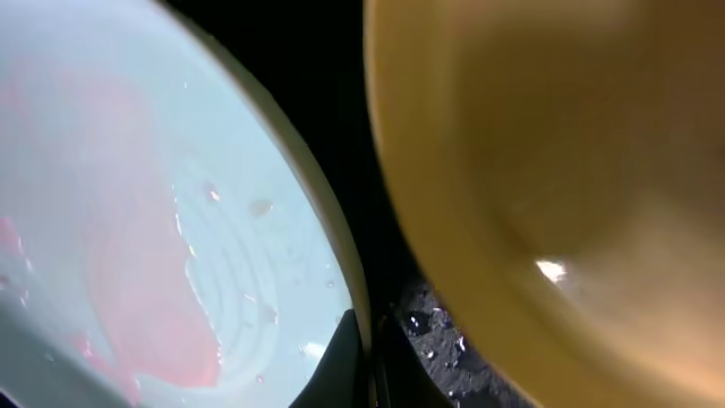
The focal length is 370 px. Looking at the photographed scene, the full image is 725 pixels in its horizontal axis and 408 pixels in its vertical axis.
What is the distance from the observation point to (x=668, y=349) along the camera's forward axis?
8.8cm

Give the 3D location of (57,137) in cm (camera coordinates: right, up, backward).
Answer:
(-9.6, 2.1, -11.6)

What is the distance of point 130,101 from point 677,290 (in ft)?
0.480

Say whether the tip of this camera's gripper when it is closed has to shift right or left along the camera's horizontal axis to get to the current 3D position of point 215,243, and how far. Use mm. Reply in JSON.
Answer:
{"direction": "left", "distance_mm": 42}

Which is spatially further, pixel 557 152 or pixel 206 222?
pixel 206 222

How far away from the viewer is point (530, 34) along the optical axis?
3.02 inches

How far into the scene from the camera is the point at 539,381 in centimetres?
8.8

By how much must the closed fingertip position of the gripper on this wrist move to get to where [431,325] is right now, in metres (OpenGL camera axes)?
(0.021, -0.001, -0.012)

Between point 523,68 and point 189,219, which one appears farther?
point 189,219

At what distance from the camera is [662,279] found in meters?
0.085

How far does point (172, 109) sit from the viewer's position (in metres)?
0.097

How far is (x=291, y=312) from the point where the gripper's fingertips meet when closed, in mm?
22

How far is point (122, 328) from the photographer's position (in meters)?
0.136

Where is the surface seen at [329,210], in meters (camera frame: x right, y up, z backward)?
(-0.007, -0.002, -0.088)

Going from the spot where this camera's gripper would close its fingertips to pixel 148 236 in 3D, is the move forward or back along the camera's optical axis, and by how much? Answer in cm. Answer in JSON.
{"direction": "forward", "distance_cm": 2.3}

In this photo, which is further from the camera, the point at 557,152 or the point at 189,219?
the point at 189,219

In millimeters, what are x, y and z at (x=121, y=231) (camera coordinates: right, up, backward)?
(-79, -10, -121)

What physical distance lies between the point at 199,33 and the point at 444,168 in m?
0.068

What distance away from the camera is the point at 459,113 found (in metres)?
0.084

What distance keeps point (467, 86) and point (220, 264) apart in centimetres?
8.5

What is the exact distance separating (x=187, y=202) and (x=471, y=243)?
8.0 cm

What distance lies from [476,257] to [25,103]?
0.473 feet

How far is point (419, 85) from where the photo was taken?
0.082 meters

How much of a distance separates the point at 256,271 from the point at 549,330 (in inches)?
3.13

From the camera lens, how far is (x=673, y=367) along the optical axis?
0.088 meters
